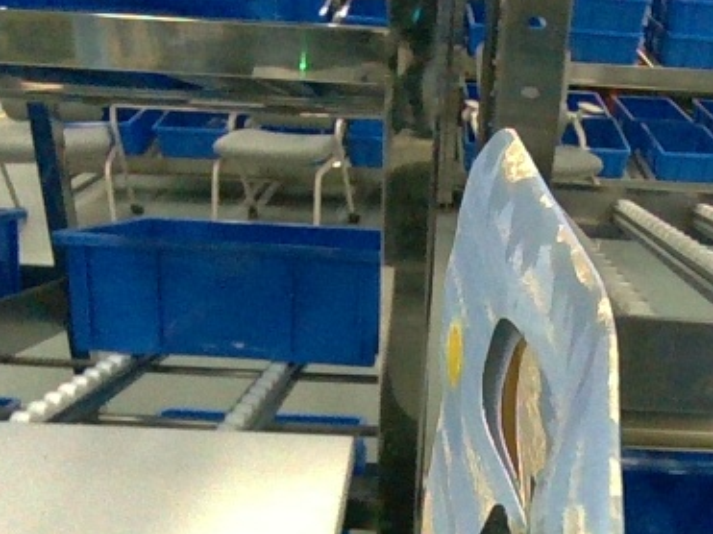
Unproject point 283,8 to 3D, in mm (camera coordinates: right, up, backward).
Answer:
(-61, 227, -728)

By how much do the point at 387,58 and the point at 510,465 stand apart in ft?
1.621

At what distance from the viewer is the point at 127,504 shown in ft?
2.018

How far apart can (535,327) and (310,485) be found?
569 mm

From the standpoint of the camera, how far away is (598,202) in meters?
1.329

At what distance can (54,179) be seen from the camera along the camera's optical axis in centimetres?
139.7

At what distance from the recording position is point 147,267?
1.131m

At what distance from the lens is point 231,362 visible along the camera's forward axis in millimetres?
1191

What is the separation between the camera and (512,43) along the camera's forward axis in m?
0.581

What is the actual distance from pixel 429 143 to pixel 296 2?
0.907 feet

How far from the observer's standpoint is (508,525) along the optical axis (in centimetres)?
8.3

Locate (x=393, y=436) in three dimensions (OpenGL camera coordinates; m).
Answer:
(0.034, -0.153, -0.681)

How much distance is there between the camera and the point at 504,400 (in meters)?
0.116

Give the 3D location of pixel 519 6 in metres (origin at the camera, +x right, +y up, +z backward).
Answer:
(0.120, 0.188, -0.573)

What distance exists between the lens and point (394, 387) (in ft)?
2.181

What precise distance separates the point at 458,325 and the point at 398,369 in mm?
525
